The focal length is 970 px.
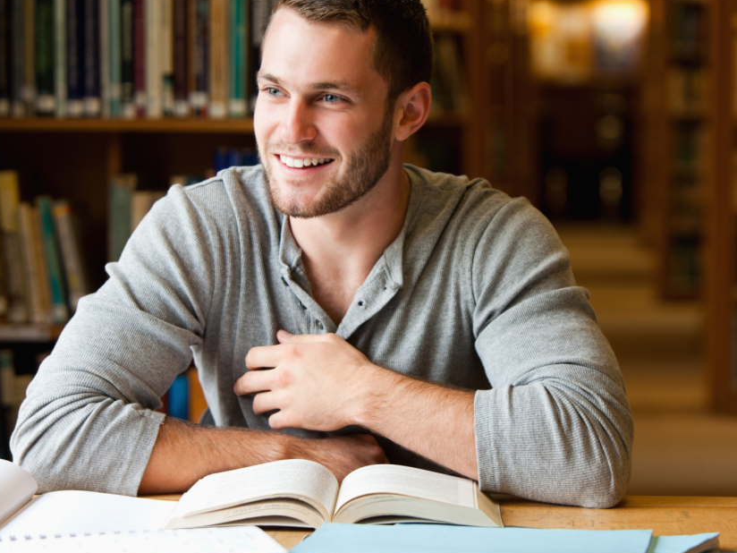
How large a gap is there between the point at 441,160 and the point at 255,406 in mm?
2842

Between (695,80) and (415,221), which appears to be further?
(695,80)

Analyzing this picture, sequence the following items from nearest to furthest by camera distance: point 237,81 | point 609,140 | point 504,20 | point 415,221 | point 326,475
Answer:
point 326,475
point 415,221
point 237,81
point 504,20
point 609,140

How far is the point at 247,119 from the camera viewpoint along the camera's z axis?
6.90 ft

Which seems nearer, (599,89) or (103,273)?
(103,273)

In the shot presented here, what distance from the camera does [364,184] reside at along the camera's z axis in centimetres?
136

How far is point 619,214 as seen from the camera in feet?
36.5

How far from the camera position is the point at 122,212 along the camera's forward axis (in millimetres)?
2162

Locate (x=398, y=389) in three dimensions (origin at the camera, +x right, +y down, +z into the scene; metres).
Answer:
(0.04, 0.14, 1.23)

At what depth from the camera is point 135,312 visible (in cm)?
132

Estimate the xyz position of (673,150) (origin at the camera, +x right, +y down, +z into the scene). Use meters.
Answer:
(2.01, -0.83, 6.34)

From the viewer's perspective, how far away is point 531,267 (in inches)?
53.0

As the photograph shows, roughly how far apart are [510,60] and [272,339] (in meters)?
4.94

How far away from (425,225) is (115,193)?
97cm

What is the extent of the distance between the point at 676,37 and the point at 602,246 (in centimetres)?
343

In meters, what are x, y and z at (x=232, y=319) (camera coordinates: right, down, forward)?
(-0.20, 0.06, 1.42)

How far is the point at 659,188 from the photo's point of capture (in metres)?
6.68

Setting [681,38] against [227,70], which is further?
[681,38]

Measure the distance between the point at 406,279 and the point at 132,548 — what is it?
24.0 inches

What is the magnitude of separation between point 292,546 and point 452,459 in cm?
28

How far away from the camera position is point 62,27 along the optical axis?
212 cm

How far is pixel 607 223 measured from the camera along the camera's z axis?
36.6 feet

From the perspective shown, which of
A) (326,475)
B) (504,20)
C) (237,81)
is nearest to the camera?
(326,475)
